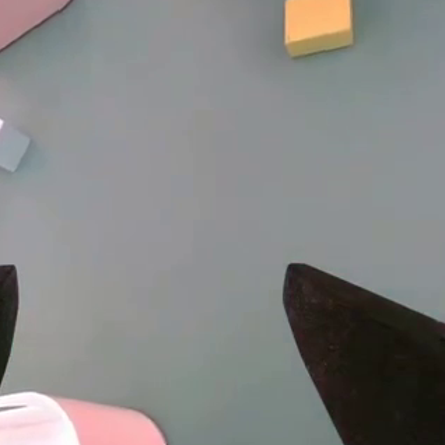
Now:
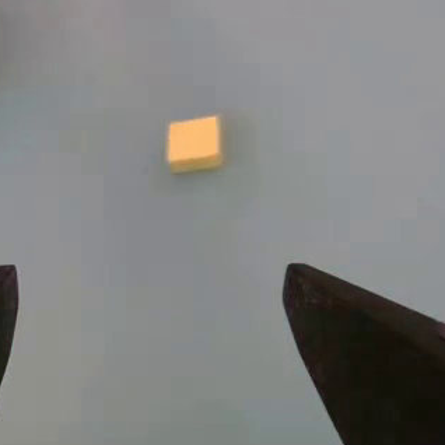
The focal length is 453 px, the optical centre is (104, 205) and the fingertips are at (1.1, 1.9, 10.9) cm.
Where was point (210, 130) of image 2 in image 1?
[341, 1]
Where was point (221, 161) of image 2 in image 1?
[352, 38]
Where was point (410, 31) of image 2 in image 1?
out of view
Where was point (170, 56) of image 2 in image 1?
out of view
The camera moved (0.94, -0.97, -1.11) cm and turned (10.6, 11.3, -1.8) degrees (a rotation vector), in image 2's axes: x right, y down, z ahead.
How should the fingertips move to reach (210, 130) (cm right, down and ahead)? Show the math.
Same point in image 1: (341, 1)
Lens distortion: small, but the point shifts too little to triangulate reliably
Depth: about 26.6 cm
Right of the camera = (x - centre x) * depth / focal length = (210 - 104) * 26.6 / 453 = 6.2 cm
Down from the camera = (y - centre y) * depth / focal length = (130 - 205) * 26.6 / 453 = -4.4 cm
From the fingertips = (right, down, depth) - fingertips = (6.2, -4.4, 26.6) - (1.1, 1.9, 10.9) = (5.1, -6.3, 15.7) cm
Would the fingertips close on that exact spot? no
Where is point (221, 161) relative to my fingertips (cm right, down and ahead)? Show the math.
Same point in image 1: (352, 38)
Lens distortion: small, but the point shifts too little to triangulate reliably
Depth: about 26.4 cm
Right of the camera = (x - centre x) * depth / focal length = (221 - 104) * 26.4 / 453 = 6.8 cm
Down from the camera = (y - centre y) * depth / focal length = (161 - 205) * 26.4 / 453 = -2.6 cm
From the fingertips = (right, down, depth) - fingertips = (6.8, -2.6, 26.4) - (1.1, 1.9, 10.9) = (5.7, -4.5, 15.5) cm
Would the fingertips close on that exact spot? no
